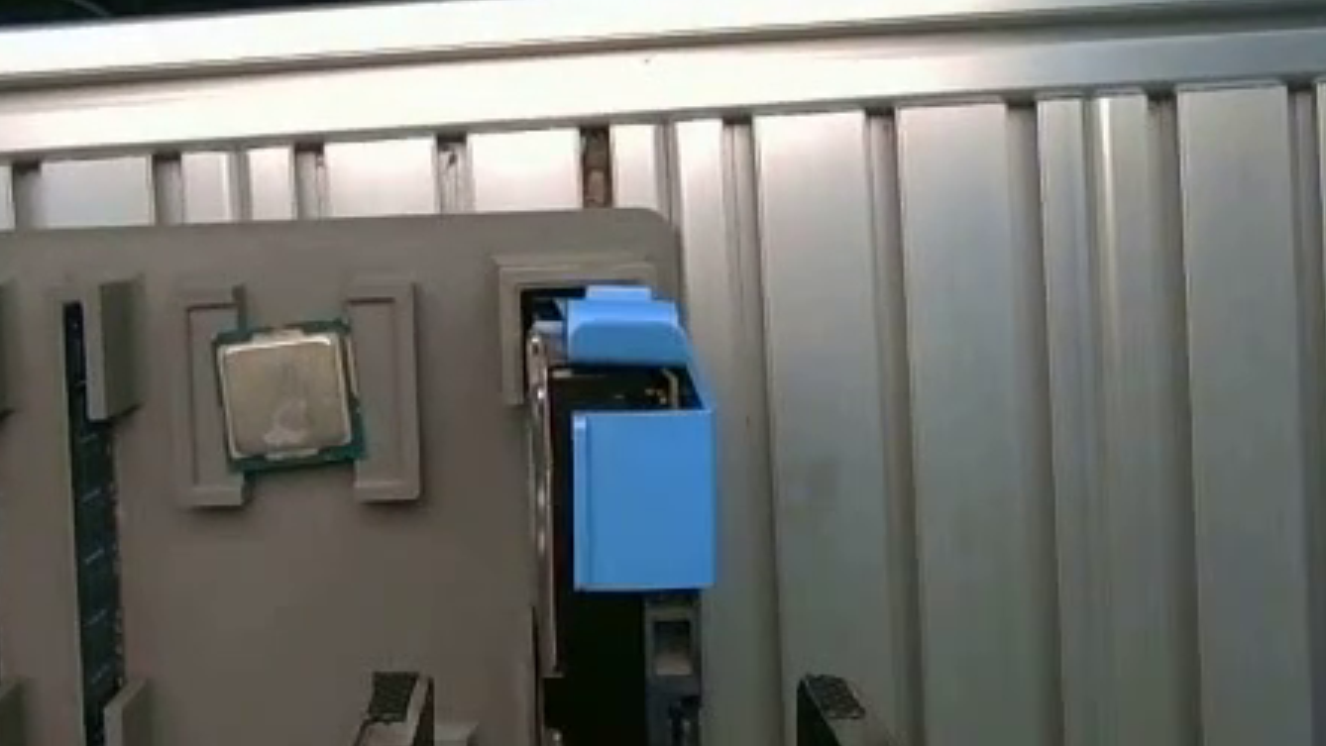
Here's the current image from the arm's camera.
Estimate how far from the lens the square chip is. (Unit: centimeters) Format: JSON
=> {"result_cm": 30.9}
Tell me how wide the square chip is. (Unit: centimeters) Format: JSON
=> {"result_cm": 3.5}
